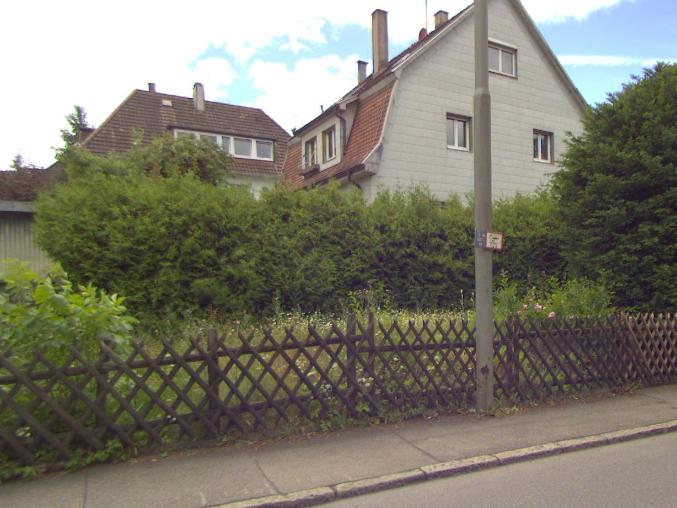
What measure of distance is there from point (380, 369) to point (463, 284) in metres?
5.38

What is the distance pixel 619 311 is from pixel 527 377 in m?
1.93

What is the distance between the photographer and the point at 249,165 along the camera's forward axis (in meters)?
31.3

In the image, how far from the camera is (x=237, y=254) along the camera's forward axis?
9484 millimetres

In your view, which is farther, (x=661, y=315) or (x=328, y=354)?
(x=661, y=315)

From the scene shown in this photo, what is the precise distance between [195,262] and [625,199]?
7278 mm

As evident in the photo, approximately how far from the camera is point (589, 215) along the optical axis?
30.2 feet

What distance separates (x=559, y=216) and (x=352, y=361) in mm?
6658

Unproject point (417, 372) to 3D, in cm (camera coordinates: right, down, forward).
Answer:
(97, 139, 653)

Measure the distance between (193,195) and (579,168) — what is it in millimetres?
7115

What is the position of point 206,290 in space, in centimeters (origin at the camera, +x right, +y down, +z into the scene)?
(-206, 57, 892)

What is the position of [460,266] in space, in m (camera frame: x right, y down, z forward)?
(2.53, 0.25, 11.06)

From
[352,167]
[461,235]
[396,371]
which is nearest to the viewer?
[396,371]

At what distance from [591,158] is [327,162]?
39.3ft

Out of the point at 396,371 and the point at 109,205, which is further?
the point at 109,205

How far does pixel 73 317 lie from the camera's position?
16.3 ft

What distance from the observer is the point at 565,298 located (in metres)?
8.65

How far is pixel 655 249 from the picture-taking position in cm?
857

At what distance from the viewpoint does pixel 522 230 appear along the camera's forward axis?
1191cm

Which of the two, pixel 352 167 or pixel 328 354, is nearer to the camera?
pixel 328 354

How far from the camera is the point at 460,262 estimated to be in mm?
10839

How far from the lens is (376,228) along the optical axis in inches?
434

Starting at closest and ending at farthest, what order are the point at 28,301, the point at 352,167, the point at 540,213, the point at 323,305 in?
the point at 28,301, the point at 323,305, the point at 540,213, the point at 352,167
